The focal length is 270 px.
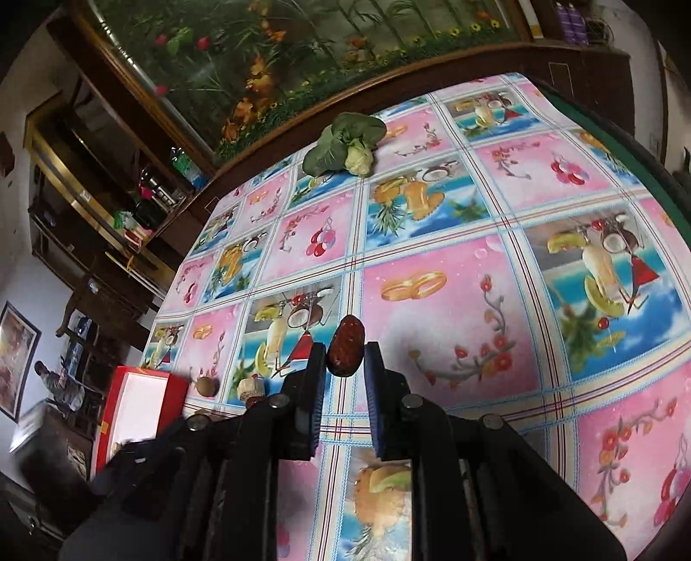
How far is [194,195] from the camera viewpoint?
1.300m

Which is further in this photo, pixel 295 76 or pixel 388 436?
pixel 295 76

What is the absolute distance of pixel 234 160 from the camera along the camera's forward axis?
3.978 ft

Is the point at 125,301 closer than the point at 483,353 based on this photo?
No

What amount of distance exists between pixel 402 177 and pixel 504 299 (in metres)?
0.203

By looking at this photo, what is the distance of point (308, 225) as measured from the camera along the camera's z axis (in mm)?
337

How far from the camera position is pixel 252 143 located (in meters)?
1.166

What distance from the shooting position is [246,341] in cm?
26.9

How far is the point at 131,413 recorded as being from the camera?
29.9 cm

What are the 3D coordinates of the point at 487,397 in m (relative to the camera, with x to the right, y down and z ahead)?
(0.085, 0.066, 0.129)

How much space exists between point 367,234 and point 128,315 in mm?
1301

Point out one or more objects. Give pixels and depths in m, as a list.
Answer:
- red date [346,345]: 0.119 m

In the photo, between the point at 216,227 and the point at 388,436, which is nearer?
the point at 388,436

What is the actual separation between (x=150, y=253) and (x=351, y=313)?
7.239ft

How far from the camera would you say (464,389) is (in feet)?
0.460

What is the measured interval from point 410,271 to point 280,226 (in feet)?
0.776

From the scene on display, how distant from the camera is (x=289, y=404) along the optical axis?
7.7 cm

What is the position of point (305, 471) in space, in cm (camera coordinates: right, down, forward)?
(-2.6, 13.3, 15.4)
